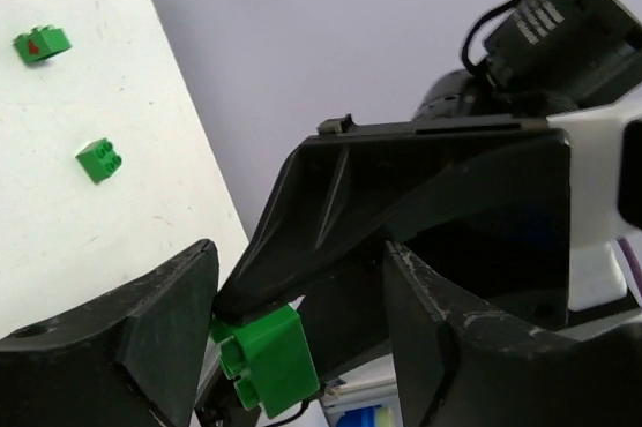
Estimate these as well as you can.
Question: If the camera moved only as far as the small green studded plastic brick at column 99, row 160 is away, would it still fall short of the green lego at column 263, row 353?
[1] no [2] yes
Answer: [1]

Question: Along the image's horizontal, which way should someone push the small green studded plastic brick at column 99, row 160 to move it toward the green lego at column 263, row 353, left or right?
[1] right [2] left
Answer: [1]

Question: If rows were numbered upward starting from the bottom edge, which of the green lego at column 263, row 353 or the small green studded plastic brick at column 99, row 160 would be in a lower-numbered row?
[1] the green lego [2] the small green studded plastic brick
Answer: [1]

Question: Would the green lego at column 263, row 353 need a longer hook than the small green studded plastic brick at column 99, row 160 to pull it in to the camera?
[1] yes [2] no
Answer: [2]

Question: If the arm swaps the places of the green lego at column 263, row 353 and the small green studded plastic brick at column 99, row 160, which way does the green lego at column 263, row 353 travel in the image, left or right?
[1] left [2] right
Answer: [1]

